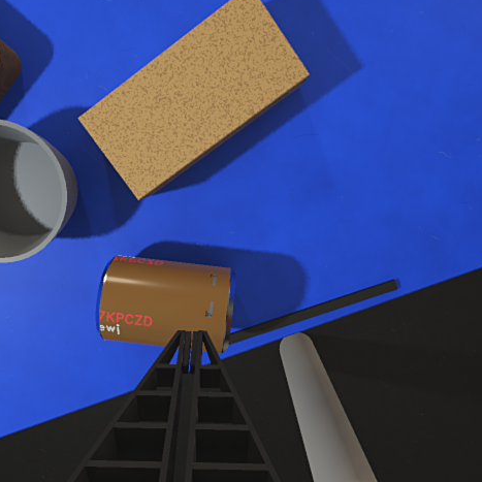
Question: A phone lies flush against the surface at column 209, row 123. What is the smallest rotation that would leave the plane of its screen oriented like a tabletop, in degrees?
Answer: 0 degrees.

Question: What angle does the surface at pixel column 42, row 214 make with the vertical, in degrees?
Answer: 90 degrees.

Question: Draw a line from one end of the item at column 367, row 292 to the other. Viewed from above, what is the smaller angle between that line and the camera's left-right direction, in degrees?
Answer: 19 degrees.

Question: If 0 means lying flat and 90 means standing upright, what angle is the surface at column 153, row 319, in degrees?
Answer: 4 degrees.

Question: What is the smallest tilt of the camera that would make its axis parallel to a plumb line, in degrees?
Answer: 10 degrees.

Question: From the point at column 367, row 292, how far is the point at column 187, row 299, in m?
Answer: 0.18 metres.

